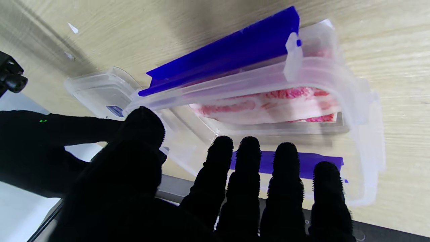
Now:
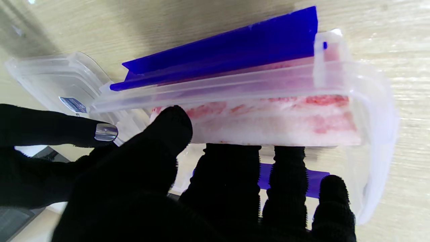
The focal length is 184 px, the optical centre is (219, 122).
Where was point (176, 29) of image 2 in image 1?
[186, 38]
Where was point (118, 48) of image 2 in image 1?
[143, 60]
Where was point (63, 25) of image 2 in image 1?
[101, 47]
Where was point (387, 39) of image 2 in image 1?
[379, 19]
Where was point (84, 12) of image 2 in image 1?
[114, 34]
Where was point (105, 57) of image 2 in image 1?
[134, 68]
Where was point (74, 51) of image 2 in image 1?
[111, 66]
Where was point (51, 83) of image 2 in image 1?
[97, 95]
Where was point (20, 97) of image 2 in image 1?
[76, 108]
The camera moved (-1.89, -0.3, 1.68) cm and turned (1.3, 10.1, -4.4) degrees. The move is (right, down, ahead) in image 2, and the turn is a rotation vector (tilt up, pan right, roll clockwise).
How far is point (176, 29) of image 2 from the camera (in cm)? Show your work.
In image 1: (186, 38)
Lens distortion: small
With the camera's turn undone = (186, 38) rotated by (-1.3, -10.1, 4.4) degrees = (158, 36)
Parallax in x = 158 - 176 = -18 px
Pixels from centre = 158 - 219 = -61 px
Depth = (focal length * move right - pixels from centre * move ahead) / parallax = (184 * (-1.89) - (-61) * 1.68) / (-18) = (-347.76 - (-102.48)) / (-18) = -245.28 / (-18) = 13.6 cm
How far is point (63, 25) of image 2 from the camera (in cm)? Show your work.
In image 1: (101, 47)
Lens distortion: small
With the camera's turn undone = (101, 47) rotated by (-1.3, -10.1, 4.4) degrees = (58, 30)
Parallax in x = 58 - 63 = -5 px, too small to triangulate
Estimated depth: about 17.5 cm
